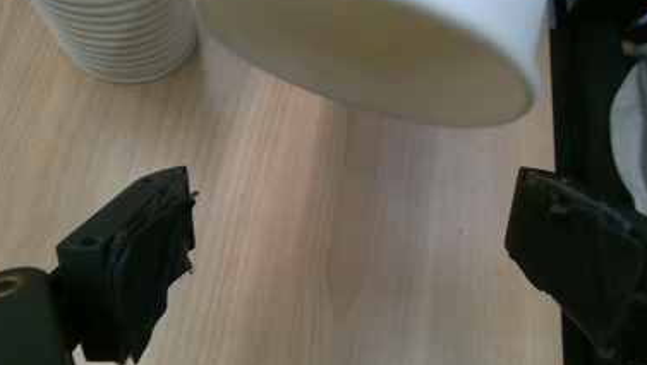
Relative to the camera, pixel (x=21, y=148) sits at a depth of 0.178 m.
Along the camera's viewing axis, pixel (x=582, y=206) is 0.078 m out.
In the depth comparison of pixel (x=390, y=297) and pixel (x=539, y=105), the closer one is pixel (x=390, y=297).
Going straight from pixel (x=582, y=206) to pixel (x=539, y=105) covers 0.207 m.
